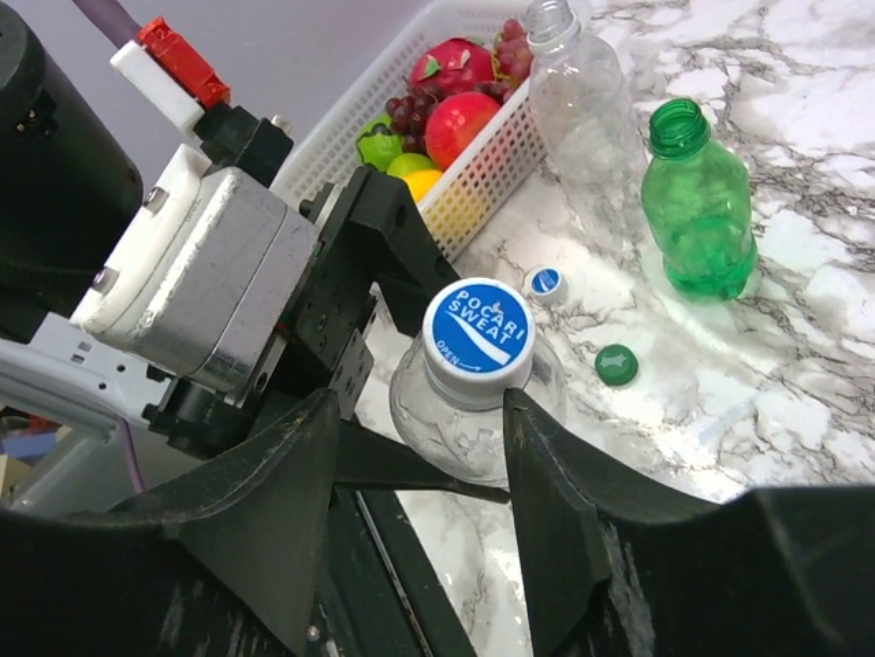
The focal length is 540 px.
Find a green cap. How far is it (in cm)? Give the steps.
Location: (615, 362)
Edges: (595, 365), (637, 365)
Span in pixels = 637 - 595 = 42 px
True span: about 3.0 cm
Depth = focal length * true span / span in pixels = 540 * 3.0 / 42 = 38.6 cm
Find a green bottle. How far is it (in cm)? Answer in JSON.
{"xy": [697, 184], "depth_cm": 30.4}
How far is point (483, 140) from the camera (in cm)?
45.6
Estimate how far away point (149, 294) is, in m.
0.102
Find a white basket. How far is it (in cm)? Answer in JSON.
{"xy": [506, 151], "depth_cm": 50.1}
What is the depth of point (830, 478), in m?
0.306
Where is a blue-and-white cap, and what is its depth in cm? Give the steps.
Location: (479, 325)
Edges: (479, 278), (479, 408)
Span in pixels = 408 - 278 = 130 px
True span: about 3.6 cm
Depth = focal length * true span / span in pixels = 540 * 3.6 / 130 = 15.0 cm
